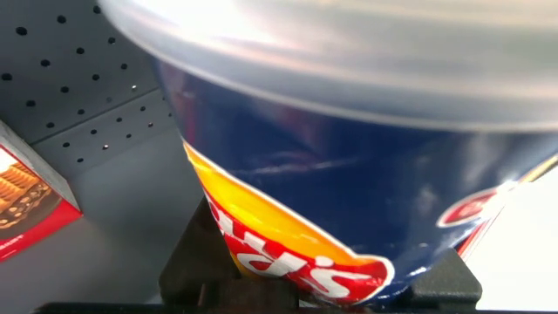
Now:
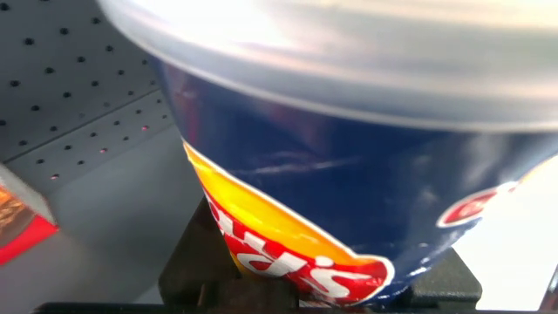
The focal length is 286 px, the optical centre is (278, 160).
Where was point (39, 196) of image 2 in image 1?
[64, 181]
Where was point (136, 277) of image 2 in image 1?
[158, 268]
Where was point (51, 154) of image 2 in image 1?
[77, 139]
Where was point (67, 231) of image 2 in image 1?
[90, 217]
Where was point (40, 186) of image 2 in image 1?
[64, 170]
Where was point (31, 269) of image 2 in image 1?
[55, 253]
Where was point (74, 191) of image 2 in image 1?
[97, 177]
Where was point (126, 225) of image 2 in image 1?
[149, 214]
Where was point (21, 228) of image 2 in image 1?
[46, 212]
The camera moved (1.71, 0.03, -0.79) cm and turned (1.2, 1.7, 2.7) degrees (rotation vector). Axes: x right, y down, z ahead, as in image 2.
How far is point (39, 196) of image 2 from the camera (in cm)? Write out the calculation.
In image 1: (64, 181)
Lens distortion: small
Corrected for the turn = (64, 181) rotated by (-1.2, -1.7, -2.7) degrees = (51, 198)
Parallax in x = 51 - 39 = 12 px
Pixels from centre = 51 - 278 = -227 px
Depth = (focal length × move right - pixels from centre × move ahead) / parallax = (286 × 1.71 - (-227) × (-0.79)) / 12 = (489.06 - 179.33) / 12 = 309.73 / 12 = 25.8 cm
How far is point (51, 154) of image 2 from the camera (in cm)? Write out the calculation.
In image 1: (77, 139)
Lens distortion: small
Corrected for the turn = (77, 139) rotated by (-1.2, -1.7, -2.7) degrees = (64, 155)
Parallax in x = 64 - 51 = 13 px
Pixels from centre = 64 - 278 = -214 px
Depth = (focal length × move right - pixels from centre × move ahead) / parallax = (286 × 1.71 - (-214) × (-0.79)) / 13 = (489.06 - 169.06) / 13 = 320 / 13 = 24.6 cm
